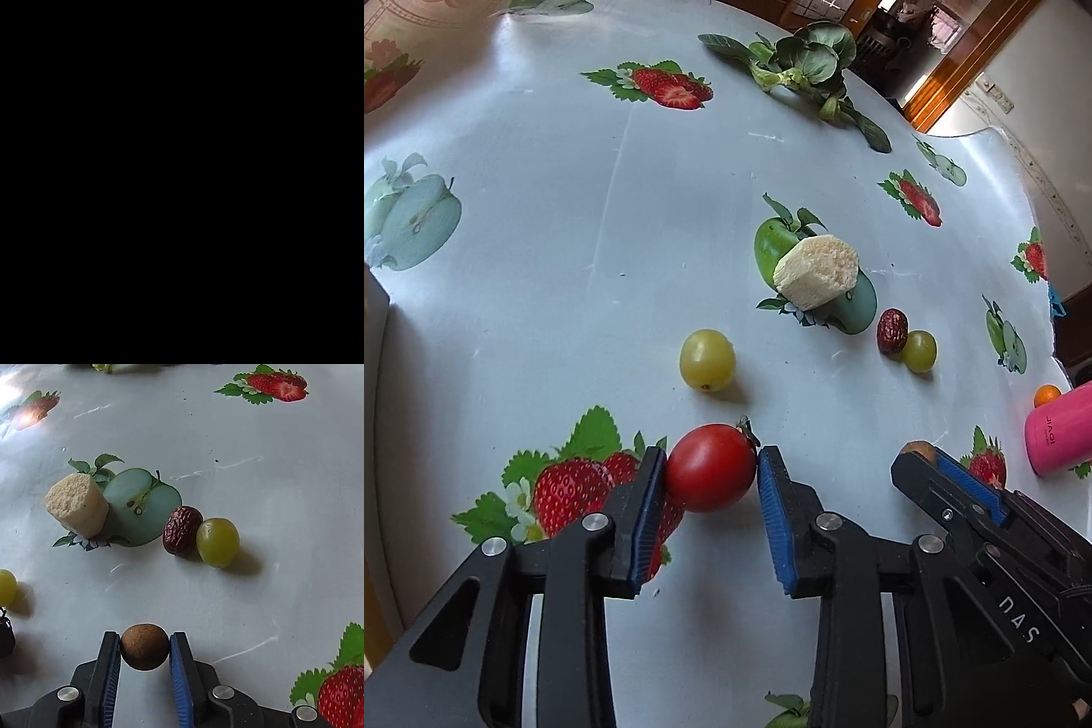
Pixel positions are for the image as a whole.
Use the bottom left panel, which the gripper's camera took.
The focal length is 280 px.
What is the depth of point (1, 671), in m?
0.155
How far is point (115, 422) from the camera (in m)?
0.218
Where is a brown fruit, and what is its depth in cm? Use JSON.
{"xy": [143, 646], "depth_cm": 10.8}
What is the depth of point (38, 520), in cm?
20.2
